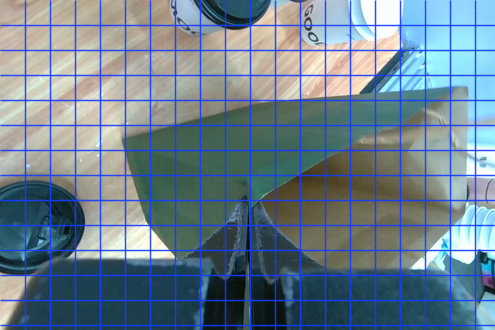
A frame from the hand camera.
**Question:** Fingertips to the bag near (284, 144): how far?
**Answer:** 51 mm

